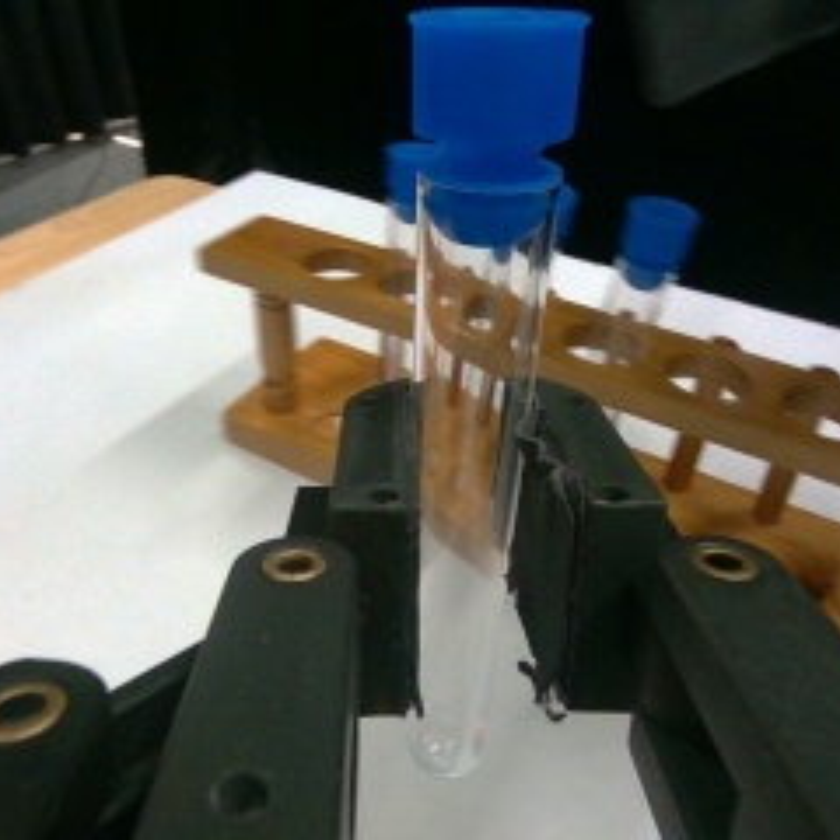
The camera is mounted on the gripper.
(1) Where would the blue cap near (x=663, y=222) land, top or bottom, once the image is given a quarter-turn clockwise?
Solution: bottom
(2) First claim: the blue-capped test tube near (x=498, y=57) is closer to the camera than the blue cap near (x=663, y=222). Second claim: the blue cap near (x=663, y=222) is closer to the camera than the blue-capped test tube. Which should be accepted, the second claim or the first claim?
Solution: the first claim
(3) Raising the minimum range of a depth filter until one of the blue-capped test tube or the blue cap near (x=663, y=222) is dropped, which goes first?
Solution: the blue-capped test tube
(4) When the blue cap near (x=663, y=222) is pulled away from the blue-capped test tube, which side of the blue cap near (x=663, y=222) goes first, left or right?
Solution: right
